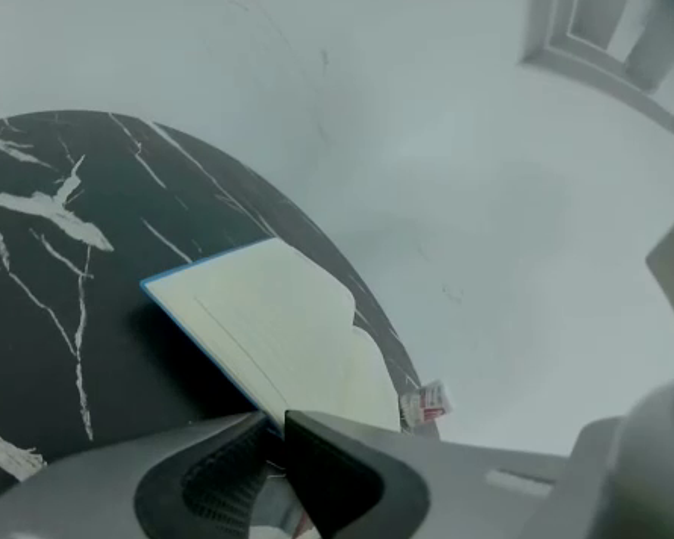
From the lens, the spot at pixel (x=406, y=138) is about 0.65m away.
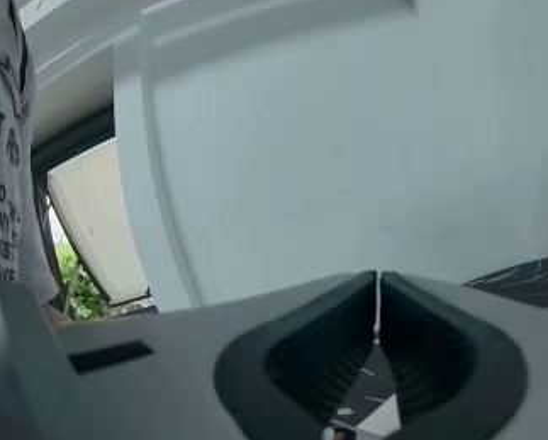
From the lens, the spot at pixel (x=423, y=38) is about 0.59m away.
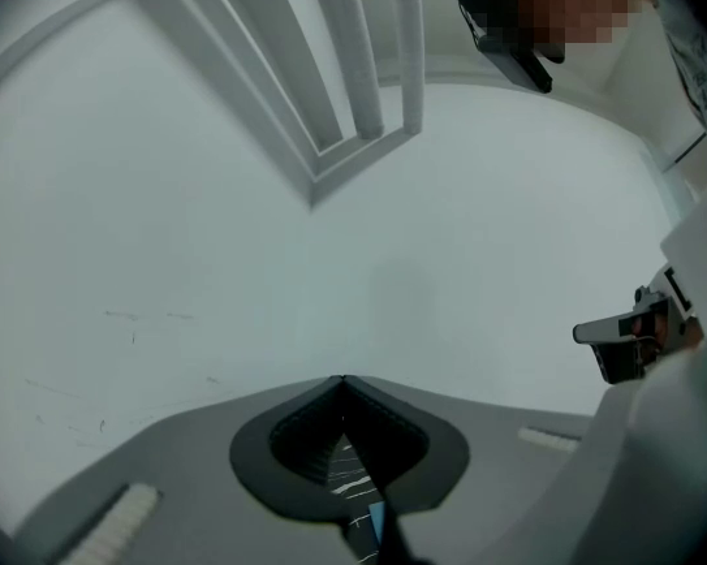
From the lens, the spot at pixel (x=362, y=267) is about 0.75m away.
